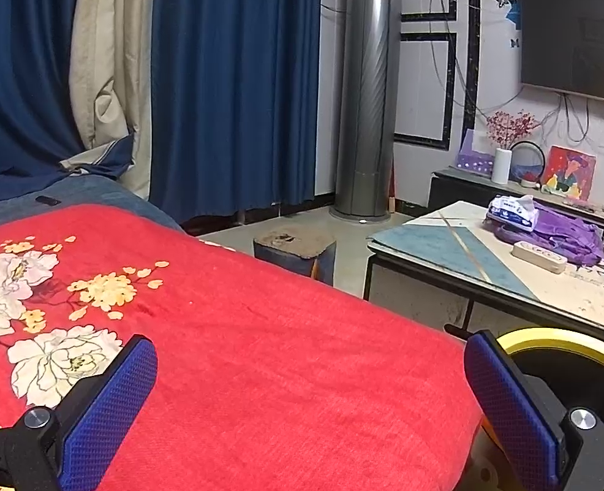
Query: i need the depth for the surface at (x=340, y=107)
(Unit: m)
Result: 2.50
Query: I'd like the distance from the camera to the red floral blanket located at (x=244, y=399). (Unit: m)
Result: 0.25
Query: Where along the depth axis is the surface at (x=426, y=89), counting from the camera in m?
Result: 2.31
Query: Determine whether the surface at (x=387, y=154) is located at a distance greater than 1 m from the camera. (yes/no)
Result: yes
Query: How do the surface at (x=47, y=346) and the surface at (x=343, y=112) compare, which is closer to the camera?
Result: surface at (x=47, y=346)
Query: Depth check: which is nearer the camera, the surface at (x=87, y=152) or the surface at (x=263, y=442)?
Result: surface at (x=263, y=442)
